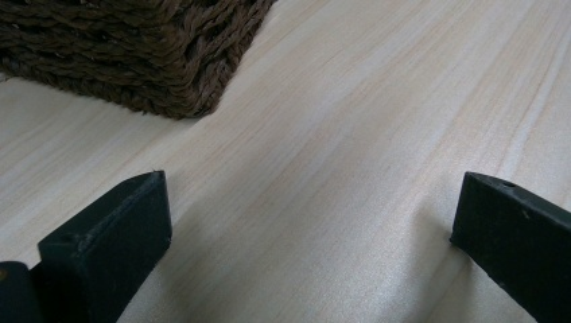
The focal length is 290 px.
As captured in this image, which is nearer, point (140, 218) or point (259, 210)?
point (140, 218)

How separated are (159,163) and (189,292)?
0.160ft

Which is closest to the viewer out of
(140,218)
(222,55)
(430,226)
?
(140,218)

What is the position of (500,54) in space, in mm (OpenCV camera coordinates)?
(100, -50, 135)

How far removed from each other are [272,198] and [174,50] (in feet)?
0.188

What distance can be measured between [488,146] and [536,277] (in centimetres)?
6.4

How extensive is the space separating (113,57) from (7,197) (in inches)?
2.58

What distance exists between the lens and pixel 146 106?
11.7cm

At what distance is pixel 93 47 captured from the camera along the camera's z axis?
0.314 feet

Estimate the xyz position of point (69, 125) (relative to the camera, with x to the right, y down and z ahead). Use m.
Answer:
(-0.089, -0.015, 0.120)

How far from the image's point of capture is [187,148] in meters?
0.114

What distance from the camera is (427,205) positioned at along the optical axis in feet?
0.335

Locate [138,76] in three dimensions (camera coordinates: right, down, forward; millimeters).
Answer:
(-52, -31, 103)

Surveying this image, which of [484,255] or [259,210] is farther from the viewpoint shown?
[259,210]

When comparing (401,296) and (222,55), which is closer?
(401,296)

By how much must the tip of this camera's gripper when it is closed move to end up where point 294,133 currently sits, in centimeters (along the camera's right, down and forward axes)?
(-0.6, -1.8, 0.3)

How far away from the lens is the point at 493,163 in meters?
0.109

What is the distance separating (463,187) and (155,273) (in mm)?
96

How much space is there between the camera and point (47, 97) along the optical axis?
0.127 m

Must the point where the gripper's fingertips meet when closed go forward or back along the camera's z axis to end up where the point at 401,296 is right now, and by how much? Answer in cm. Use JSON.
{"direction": "back", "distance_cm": 2.5}

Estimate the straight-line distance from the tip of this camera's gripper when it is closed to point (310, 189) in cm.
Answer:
0.8

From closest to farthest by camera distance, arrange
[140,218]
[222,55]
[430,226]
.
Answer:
[140,218] < [430,226] < [222,55]

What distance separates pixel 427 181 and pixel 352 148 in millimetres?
30

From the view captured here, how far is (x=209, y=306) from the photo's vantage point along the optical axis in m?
0.089

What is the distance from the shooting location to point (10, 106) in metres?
0.124

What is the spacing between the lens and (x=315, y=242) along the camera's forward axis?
9.7 centimetres

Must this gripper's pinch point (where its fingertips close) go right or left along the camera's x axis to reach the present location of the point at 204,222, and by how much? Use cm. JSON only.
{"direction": "left", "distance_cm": 3.8}
